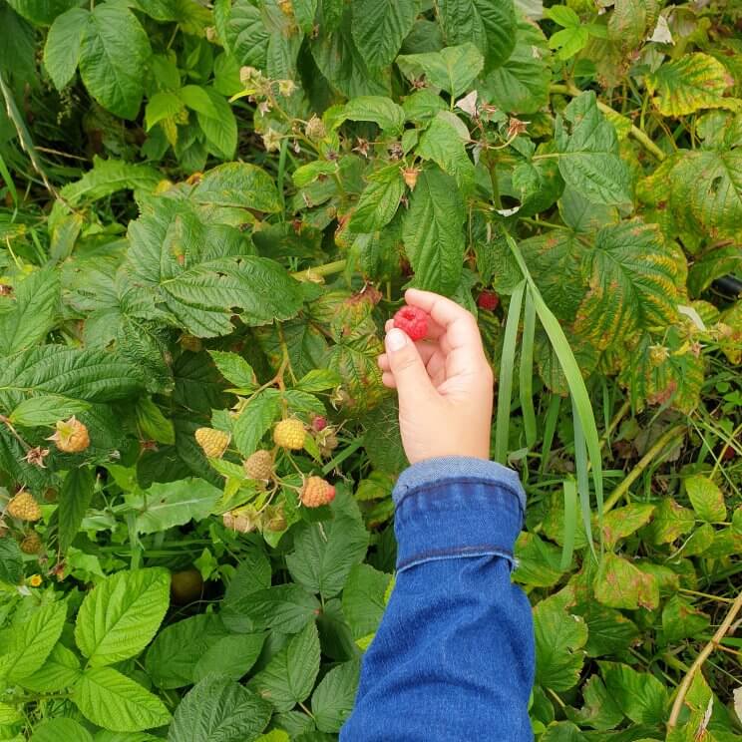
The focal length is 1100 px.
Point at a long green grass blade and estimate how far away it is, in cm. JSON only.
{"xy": [571, 380], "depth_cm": 85.7}
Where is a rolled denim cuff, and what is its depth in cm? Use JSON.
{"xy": [457, 511], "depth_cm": 76.8}
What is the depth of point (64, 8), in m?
1.048
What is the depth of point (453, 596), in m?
0.750
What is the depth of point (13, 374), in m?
0.794
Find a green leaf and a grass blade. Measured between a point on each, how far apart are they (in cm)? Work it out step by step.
Green leaf: pixel (627, 283), depth ≈ 94.3 cm
Grass blade: pixel (507, 375), depth ≈ 87.2 cm
Offset in the image plane ≈ 13.7 cm
Depth offset = 94.3 - 87.2 = 7.1 cm
Straight-line distance = √(offset in the image plane² + depth offset²) = √(13.7² + 7.1²) = 15.4 cm
